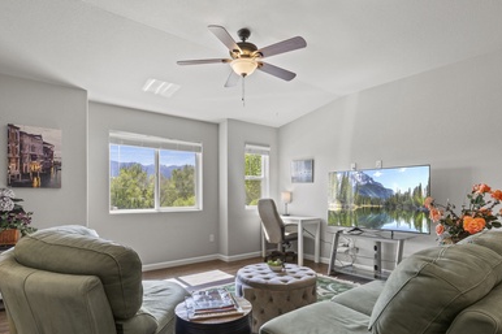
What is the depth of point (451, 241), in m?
2.266
